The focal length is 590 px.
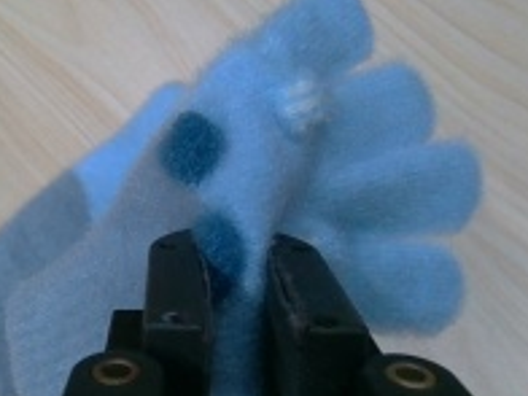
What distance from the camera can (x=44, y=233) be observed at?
19.7 centimetres

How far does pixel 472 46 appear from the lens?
0.828 ft

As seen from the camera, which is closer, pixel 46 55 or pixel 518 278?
pixel 518 278

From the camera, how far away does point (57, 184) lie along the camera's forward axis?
0.208m

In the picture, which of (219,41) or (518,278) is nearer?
(518,278)

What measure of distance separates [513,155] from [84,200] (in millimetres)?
160

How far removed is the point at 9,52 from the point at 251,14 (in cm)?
10.4

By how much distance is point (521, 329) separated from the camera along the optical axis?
0.214 meters

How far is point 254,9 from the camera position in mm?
254

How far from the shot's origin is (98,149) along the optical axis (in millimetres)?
227

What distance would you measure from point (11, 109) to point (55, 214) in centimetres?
6.1

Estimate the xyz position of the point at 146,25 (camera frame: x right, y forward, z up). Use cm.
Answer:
(-5.0, 24.9, 7.3)

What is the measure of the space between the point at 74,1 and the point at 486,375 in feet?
0.718

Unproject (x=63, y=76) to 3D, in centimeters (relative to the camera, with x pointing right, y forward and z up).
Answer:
(-8.4, 23.8, 5.1)

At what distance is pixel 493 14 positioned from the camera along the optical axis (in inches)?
10.18

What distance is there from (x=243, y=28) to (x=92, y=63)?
0.212 ft

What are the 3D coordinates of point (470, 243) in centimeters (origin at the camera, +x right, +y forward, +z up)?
(7.2, 22.3, -1.7)

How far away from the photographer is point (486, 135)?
239mm

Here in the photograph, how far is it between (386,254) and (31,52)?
19.3 cm

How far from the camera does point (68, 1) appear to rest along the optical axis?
9.88 inches
